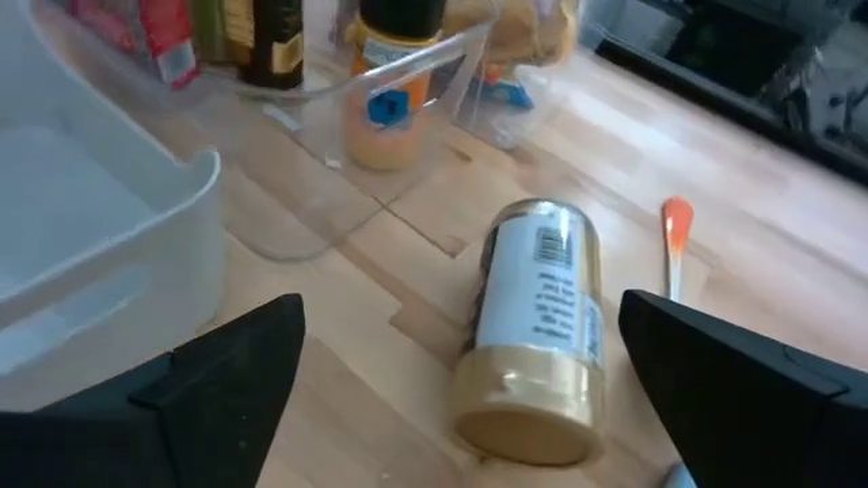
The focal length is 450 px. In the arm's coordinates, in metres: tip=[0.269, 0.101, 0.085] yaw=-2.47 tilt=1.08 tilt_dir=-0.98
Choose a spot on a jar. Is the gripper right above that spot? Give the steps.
Jar: at (536, 326)
Going straight down, the gripper lands at: (421, 448)
Offset right in the image ~ 0.036 m
Offset up in the image ~ 0.030 m
Image right, in the arm's axes = (cos(yaw), sin(yaw)) = (cos(-2.47), sin(-2.47)) = (-0.783, -0.622)
Image up, in the arm's axes = (-sin(yaw), cos(yaw)) = (0.622, -0.783)
Move = offset right * image right + offset up * image up = 0.036 * (-0.783, -0.622) + 0.030 * (0.622, -0.783) = (-0.010, -0.046) m
Target = tip + move = (0.269, 0.101) + (-0.010, -0.046) = (0.259, 0.055) m
Length of the move = sqrt((-0.010)**2 + (-0.046)**2) = 0.047 m
Lined up (within 0.02 m)? 0.047 >= 0.02, so no
